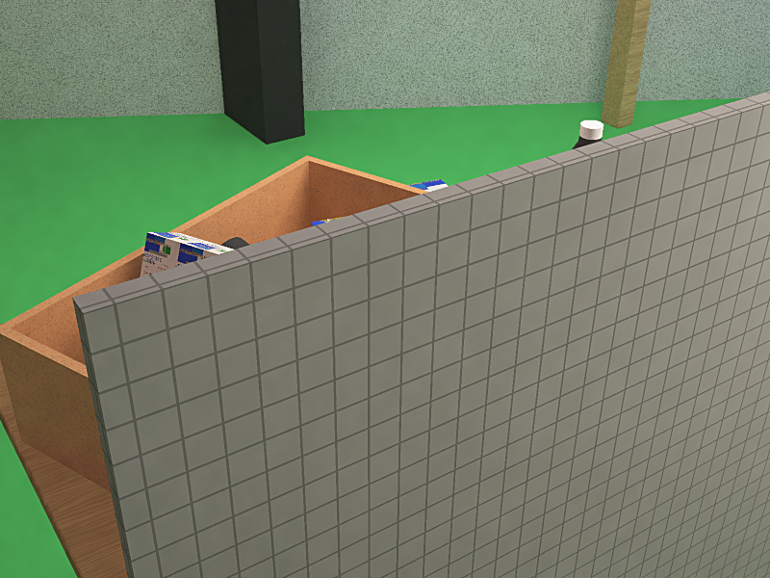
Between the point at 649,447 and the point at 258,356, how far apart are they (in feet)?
1.736

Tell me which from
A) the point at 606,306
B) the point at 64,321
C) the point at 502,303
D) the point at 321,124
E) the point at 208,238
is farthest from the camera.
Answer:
the point at 321,124

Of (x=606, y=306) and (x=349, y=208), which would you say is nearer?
(x=606, y=306)

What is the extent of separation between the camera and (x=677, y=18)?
456.3cm

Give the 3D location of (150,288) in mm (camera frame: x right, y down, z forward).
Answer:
(-142, 0, 574)

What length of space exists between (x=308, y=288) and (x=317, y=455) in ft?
0.489

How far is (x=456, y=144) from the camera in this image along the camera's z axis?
430.0 cm

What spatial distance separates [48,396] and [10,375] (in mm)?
69

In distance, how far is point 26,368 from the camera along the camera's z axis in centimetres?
110.6

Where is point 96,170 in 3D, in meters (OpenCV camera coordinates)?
(-1.223, -0.500, 4.029)

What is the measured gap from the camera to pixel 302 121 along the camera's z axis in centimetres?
432.5

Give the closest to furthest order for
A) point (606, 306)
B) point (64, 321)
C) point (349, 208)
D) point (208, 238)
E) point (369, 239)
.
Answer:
1. point (369, 239)
2. point (606, 306)
3. point (64, 321)
4. point (208, 238)
5. point (349, 208)

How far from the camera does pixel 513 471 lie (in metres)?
0.879

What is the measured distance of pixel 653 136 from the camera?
30.62 inches

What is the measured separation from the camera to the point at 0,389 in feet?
4.227

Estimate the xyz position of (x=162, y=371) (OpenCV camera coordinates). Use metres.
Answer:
(-0.141, 0.052, 0.601)

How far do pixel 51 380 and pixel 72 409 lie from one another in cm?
4.2

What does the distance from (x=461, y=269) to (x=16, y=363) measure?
64.0cm

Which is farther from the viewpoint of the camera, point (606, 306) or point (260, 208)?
point (260, 208)

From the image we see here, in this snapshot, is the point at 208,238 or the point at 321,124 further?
the point at 321,124

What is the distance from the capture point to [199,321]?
1.969 feet

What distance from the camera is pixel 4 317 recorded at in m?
3.085

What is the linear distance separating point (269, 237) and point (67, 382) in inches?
19.55
